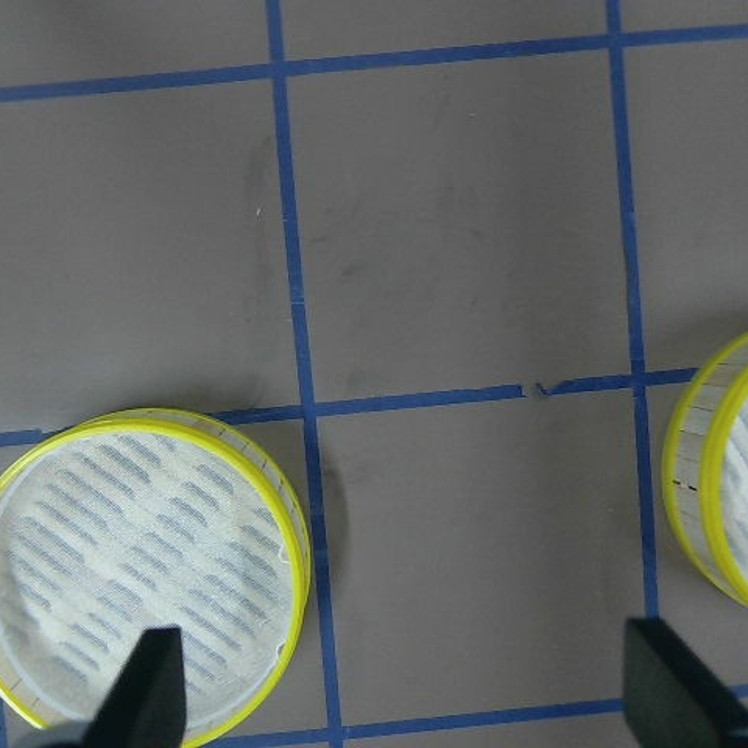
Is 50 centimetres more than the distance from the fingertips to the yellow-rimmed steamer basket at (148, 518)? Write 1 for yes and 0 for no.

1

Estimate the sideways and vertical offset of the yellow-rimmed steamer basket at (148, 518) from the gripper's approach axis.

left 14.8 centimetres / down 7.1 centimetres

